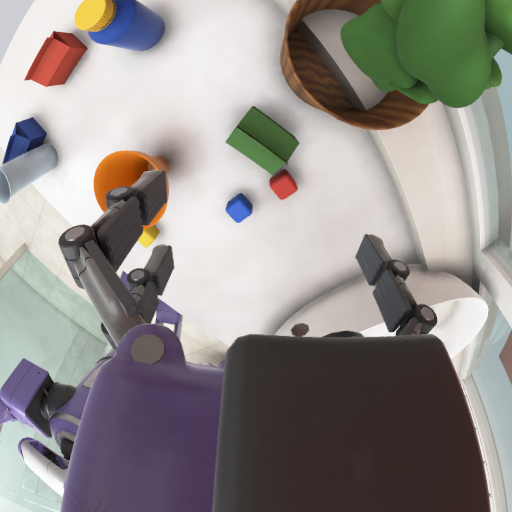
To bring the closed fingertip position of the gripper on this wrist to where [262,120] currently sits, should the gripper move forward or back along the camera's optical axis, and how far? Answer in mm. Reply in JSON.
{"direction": "forward", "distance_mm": 117}

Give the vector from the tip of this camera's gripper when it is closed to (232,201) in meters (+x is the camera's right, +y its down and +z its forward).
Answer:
(-0.045, -0.072, 0.220)

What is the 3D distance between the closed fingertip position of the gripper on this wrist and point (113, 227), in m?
0.096

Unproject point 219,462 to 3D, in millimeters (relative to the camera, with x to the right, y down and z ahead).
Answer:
(-3, 18, 16)

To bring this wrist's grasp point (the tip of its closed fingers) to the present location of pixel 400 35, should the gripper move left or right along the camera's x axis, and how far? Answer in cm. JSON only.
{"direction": "right", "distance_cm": 5.2}

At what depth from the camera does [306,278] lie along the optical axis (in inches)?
19.74

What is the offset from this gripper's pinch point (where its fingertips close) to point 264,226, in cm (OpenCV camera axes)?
(0.7, -3.8, 27.3)

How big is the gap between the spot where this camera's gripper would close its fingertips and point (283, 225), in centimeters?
27.7

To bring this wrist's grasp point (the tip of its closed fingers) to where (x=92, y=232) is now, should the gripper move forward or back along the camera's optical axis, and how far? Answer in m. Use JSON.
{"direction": "back", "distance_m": 0.080}

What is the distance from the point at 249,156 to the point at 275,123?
57 millimetres

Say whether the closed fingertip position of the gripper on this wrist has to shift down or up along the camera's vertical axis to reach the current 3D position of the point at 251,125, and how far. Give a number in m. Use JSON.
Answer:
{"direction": "up", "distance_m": 0.146}

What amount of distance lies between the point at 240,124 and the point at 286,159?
0.240 ft

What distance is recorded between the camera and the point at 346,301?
1.490ft

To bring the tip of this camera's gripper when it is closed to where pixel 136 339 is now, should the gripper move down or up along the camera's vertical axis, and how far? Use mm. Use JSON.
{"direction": "down", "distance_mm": 32}

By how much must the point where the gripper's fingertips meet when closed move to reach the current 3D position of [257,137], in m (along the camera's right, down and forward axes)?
(-0.006, -0.131, 0.119)

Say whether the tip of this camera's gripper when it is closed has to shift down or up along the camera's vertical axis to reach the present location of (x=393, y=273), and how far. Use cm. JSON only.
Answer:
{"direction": "down", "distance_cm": 2.4}

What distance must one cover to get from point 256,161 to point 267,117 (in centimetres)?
6.2

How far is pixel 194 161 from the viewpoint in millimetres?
354

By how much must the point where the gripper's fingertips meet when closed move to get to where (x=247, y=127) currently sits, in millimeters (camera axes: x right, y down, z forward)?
(-18, -143, 113)

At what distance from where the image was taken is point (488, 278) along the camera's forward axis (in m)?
0.341
